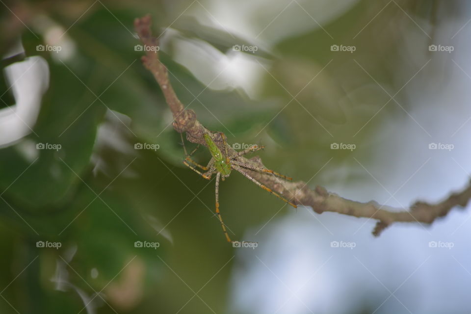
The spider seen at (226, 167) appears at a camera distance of 13.2 cm.
